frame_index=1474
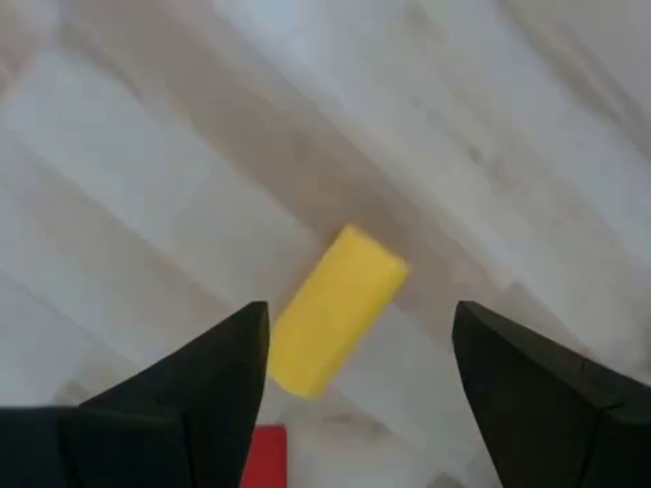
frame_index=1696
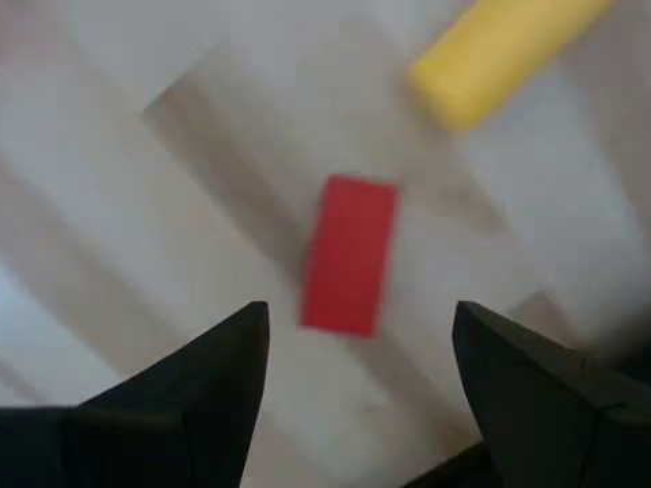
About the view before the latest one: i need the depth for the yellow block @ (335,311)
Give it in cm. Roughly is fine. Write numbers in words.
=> Sixteen centimetres
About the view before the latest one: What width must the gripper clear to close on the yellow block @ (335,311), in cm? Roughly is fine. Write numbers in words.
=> Three centimetres
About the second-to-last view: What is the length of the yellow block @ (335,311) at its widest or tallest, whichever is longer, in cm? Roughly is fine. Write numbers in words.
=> Six centimetres
